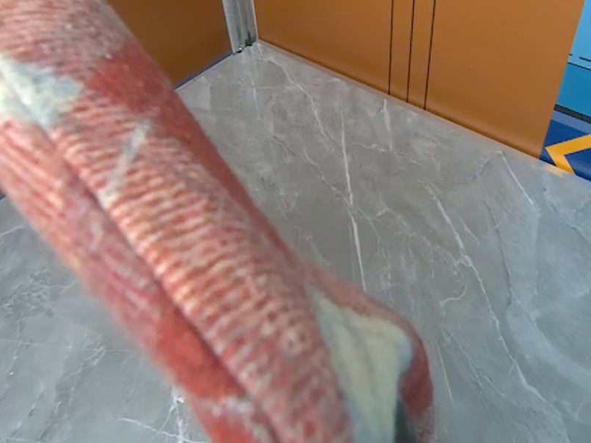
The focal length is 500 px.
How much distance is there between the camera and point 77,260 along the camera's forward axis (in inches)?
3.36

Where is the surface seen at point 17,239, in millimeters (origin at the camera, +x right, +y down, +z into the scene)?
(-344, 13, 696)

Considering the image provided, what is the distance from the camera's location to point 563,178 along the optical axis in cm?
65.7

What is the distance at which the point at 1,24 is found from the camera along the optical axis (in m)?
0.090

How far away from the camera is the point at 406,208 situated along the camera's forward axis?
65.6 cm

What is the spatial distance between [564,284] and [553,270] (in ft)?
0.065

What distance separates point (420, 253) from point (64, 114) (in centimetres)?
56.0

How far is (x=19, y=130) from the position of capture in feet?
0.283

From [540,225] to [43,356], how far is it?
586 mm

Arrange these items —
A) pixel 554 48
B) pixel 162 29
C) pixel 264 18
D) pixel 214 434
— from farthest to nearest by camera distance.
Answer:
1. pixel 264 18
2. pixel 162 29
3. pixel 554 48
4. pixel 214 434

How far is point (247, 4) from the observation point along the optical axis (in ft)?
3.103

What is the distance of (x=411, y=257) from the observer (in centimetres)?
60.7

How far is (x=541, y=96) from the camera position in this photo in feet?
2.128

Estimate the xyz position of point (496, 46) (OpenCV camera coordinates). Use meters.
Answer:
(0.285, -0.233, 0.649)

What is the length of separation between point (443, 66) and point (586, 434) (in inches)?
19.46

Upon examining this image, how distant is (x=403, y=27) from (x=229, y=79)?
0.323 m

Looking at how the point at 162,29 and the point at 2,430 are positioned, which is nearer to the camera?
the point at 2,430

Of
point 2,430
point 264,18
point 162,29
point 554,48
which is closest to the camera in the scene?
point 2,430

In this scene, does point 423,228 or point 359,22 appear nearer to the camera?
point 423,228

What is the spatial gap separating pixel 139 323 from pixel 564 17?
0.649 meters

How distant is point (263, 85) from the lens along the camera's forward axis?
0.860m

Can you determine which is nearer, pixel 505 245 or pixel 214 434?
pixel 214 434

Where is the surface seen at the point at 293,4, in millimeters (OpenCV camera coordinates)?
(-4, -375, 879)
